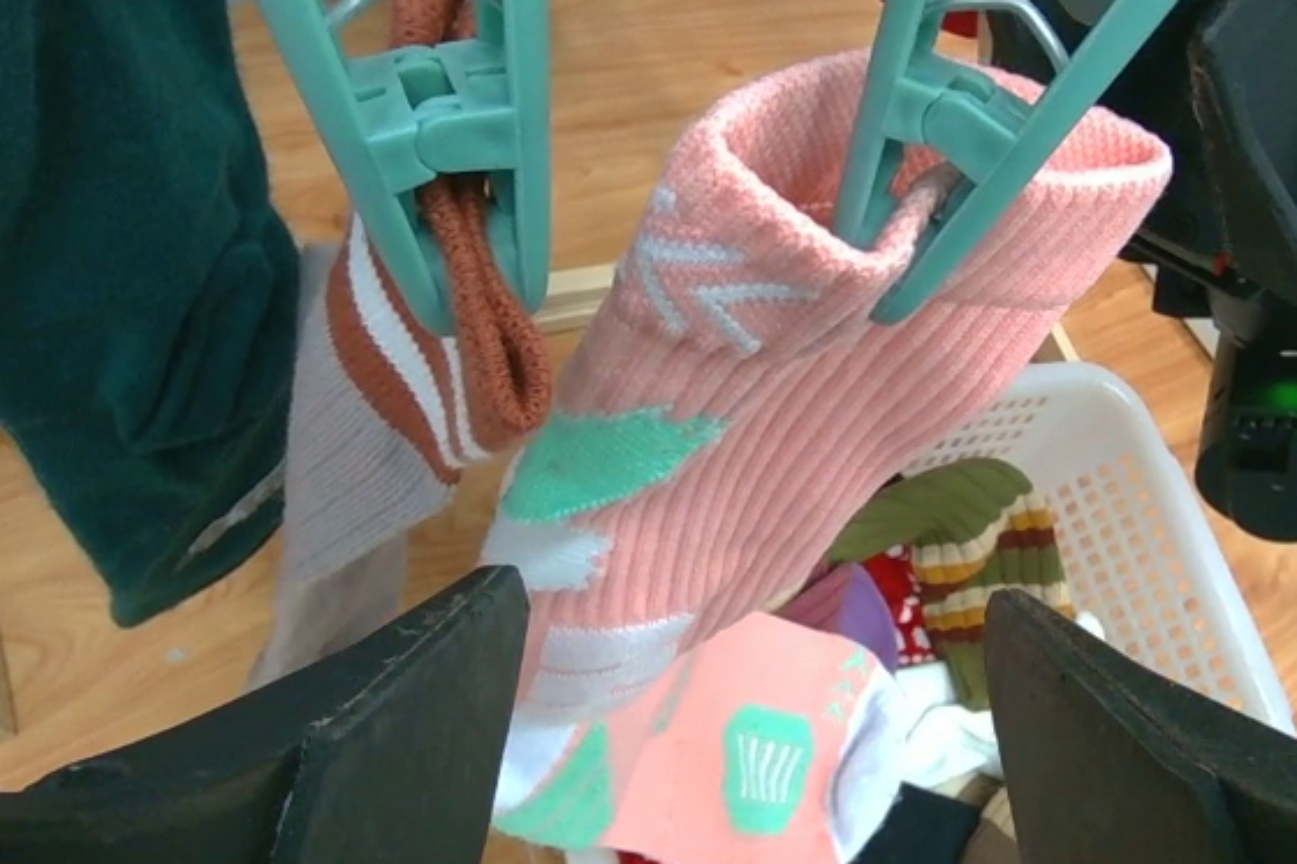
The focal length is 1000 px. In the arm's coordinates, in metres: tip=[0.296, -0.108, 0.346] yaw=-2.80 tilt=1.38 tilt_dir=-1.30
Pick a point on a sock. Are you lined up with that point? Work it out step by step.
Sock: at (728, 781)
Spot straight below the gripper: (581, 772)
Offset right in the picture ≈ 0.061 m
Offset up in the picture ≈ 0.014 m
Picture right, in the arm's axes = (cos(yaw), sin(yaw)) = (cos(-2.80), sin(-2.80)) = (-0.942, -0.335)
Picture up, in the arm's axes = (-sin(yaw), cos(yaw)) = (0.335, -0.942)
Move = offset right × picture right + offset up × picture up = 0.061 × (-0.942, -0.335) + 0.014 × (0.335, -0.942) = (-0.053, -0.034) m
New position = tip + move = (0.296, -0.108) + (-0.053, -0.034) = (0.243, -0.142) m
Length of the move = √((-0.053)² + (-0.034)²) = 0.063 m
Lined up (within 0.02 m)? 0.063 ≥ 0.02, so no
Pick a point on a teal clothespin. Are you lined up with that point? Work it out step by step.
Teal clothespin: at (939, 105)
Spot straight below the gripper: (581, 772)
Offset right in the picture ≈ -0.005 m (measured parallel to the ground, though from here the point appears right of the landing spot)
Offset up in the picture ≈ 0.028 m
Picture right, in the arm's axes = (cos(yaw), sin(yaw)) = (cos(-2.80), sin(-2.80)) = (-0.942, -0.335)
Picture up, in the arm's axes = (-sin(yaw), cos(yaw)) = (0.335, -0.942)
Move = offset right × picture right + offset up × picture up = -0.005 × (-0.942, -0.335) + 0.028 × (0.335, -0.942) = (0.014, -0.025) m
New position = tip + move = (0.296, -0.108) + (0.014, -0.025) = (0.310, -0.133) m
Length of the move = √(0.014² + (-0.025)²) = 0.029 m
Lined up (within 0.02 m)? 0.029 ≥ 0.02, so no
